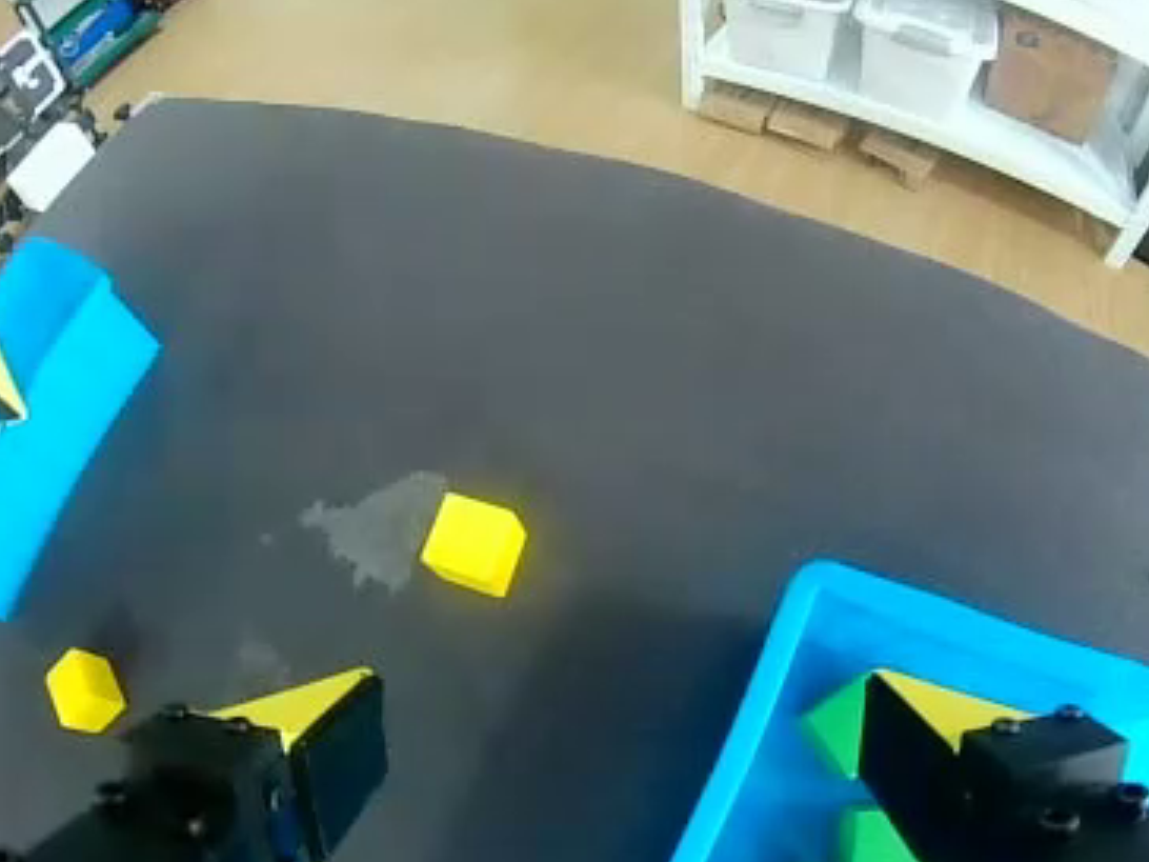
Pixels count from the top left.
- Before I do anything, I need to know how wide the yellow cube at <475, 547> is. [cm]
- 3.7 centimetres wide.
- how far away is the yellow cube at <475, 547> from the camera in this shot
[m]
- Depth: 0.251 metres.
